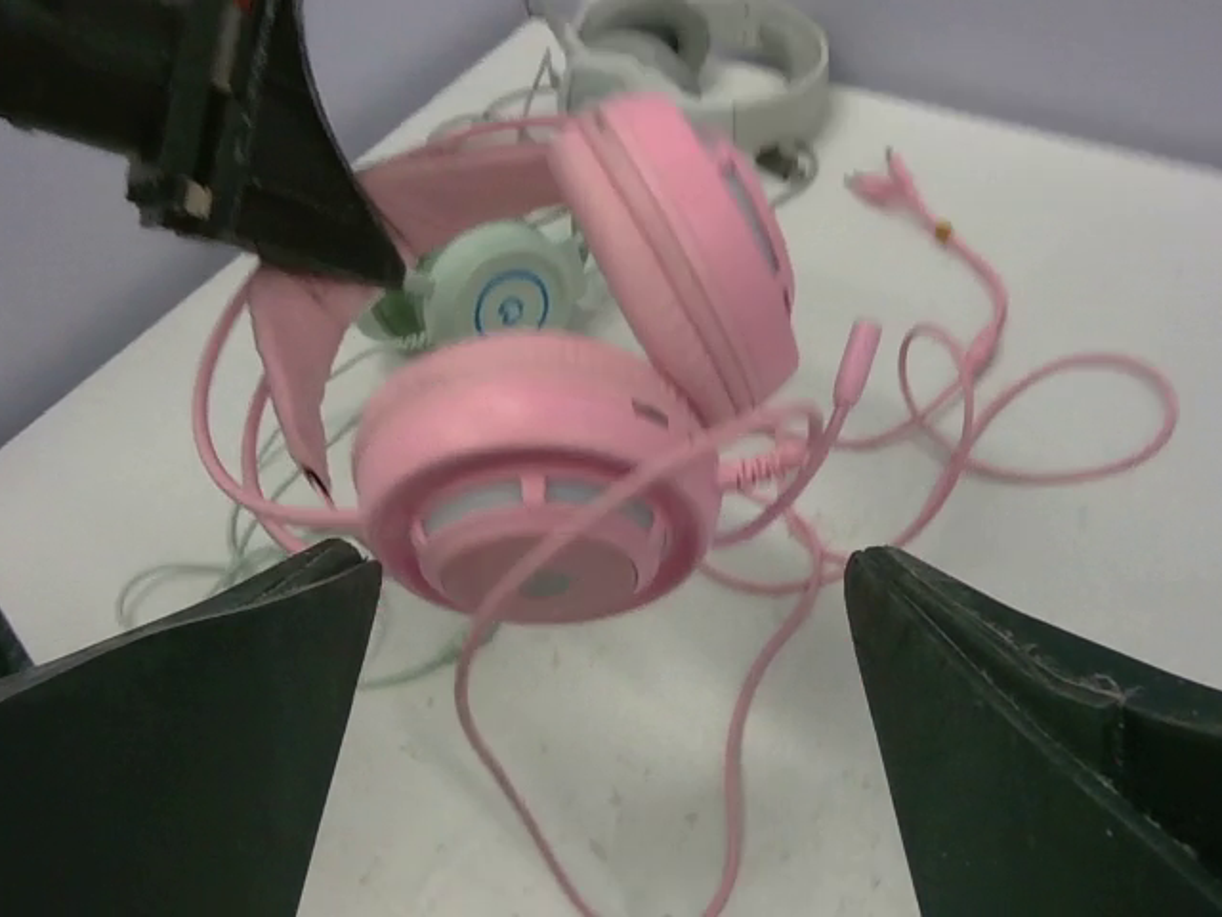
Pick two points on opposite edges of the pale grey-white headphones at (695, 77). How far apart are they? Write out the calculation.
Actual size ≈ 19.5 cm
Edge pixels: (562, 77), (827, 77)
Apparent size = 827 - 562 = 265 px
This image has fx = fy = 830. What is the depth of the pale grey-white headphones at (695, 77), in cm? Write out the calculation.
Distance = focal length × actual size / apparent size = 830 × 19.5 / 265 = 61.1 cm
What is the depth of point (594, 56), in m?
0.60
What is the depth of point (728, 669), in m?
0.41
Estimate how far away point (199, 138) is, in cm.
27.7
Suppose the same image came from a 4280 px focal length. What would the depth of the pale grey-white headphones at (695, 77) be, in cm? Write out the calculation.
Distance = focal length × actual size / apparent size = 4280 × 19.5 / 265 = 314.9 cm
